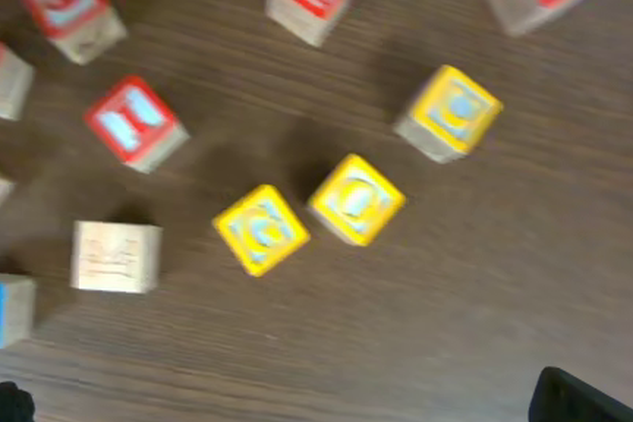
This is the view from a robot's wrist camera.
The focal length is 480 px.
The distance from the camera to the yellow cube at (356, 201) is 21.4 cm.
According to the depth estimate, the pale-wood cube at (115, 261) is 21.1 cm from the camera.
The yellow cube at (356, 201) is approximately 3.2 cm in width.
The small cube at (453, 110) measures 3.4 cm across.
